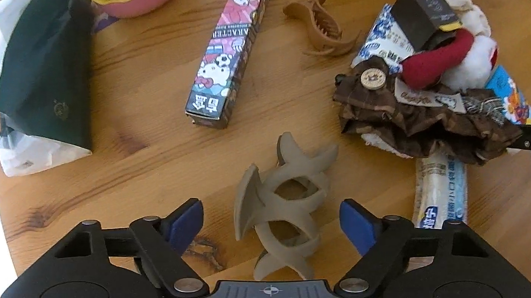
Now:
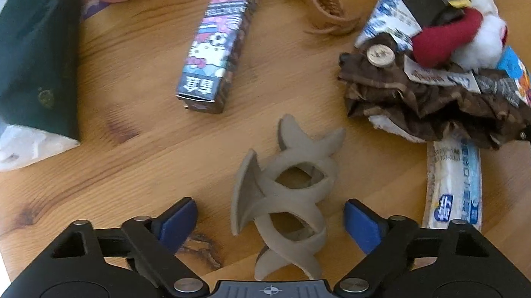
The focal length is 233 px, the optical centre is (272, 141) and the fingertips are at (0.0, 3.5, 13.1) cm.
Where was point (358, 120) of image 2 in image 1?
[351, 137]
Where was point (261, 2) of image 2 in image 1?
[264, 23]
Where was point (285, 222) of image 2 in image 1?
[282, 230]
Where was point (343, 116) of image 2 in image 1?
[337, 133]
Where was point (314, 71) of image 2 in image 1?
[312, 90]
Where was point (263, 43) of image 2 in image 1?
[265, 63]
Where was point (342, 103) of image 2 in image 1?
[337, 121]
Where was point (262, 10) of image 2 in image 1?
[264, 31]
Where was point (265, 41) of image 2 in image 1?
[267, 61]
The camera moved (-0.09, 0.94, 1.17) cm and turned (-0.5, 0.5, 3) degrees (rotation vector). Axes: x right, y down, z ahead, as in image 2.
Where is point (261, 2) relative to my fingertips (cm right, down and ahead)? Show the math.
Same point in image 1: (264, 23)
Lens distortion: too large to triangulate
Depth ≈ 14.4 cm
Right of the camera ≈ -0.7 cm
Down from the camera ≈ -9.8 cm
Offset = (right, down, depth) − fingertips = (-0.7, -9.8, 14.4) − (0.0, 3.5, 13.1) = (-0.7, -13.3, 1.3) cm
Between the fingers? no
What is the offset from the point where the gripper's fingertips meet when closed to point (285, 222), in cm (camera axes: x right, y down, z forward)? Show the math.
Same point in image 1: (282, 230)
Lens distortion: small
With the camera's turn undone = (282, 230) rotated by (0.5, -0.5, -3) degrees = (285, 227)
Parallax in y = 227 − 222 = 5 px, too small to triangulate
Depth ≈ 12.5 cm
Right of the camera ≈ 0.7 cm
Down from the camera ≈ 4.6 cm
Offset = (right, down, depth) − fingertips = (0.7, 4.6, 12.5) − (0.0, 3.5, 13.1) = (0.7, 1.1, -0.6) cm
Between the fingers? yes
